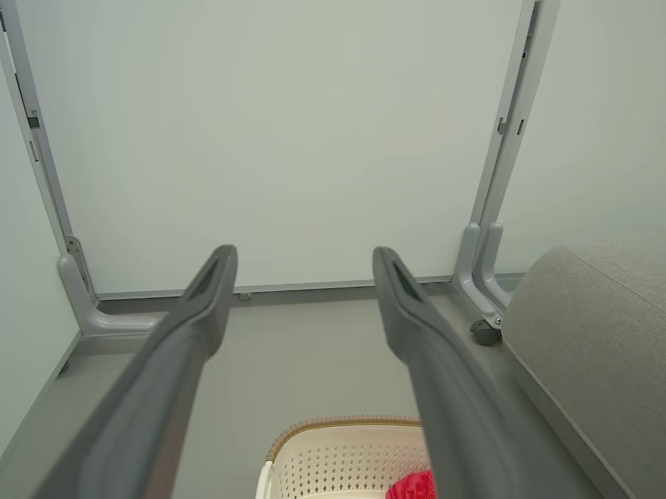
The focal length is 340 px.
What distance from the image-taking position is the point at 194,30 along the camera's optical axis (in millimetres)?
566

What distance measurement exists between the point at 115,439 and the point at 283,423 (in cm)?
64.1

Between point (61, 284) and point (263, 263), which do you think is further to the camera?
point (263, 263)

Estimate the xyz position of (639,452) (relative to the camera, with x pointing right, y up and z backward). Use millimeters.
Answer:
(383, -254, -448)

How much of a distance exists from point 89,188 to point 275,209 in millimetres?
392

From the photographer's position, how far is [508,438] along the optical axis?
0.061m

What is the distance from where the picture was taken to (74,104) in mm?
568

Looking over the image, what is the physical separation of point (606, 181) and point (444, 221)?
44.8 centimetres

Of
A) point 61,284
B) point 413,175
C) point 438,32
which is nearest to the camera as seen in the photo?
point 61,284

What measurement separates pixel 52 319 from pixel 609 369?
0.881 metres

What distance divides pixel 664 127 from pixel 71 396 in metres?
1.502

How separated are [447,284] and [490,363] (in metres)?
0.311

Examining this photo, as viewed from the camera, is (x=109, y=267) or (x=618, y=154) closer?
(x=109, y=267)

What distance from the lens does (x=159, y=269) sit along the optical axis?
2.520 feet

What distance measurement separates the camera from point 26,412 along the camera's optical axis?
47.7cm

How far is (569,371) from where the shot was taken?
1.820 ft

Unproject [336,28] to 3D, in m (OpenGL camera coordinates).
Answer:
(0.007, 0.414, -0.624)

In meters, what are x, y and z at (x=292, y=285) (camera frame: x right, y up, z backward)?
(-0.104, -0.094, -0.874)

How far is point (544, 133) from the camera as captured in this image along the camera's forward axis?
830 millimetres

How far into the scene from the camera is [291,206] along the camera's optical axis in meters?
0.770

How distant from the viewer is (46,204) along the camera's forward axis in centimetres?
53.7

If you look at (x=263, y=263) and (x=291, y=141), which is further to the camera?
(x=263, y=263)

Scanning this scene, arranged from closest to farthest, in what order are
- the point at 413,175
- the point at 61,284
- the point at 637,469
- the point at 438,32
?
the point at 637,469, the point at 61,284, the point at 438,32, the point at 413,175
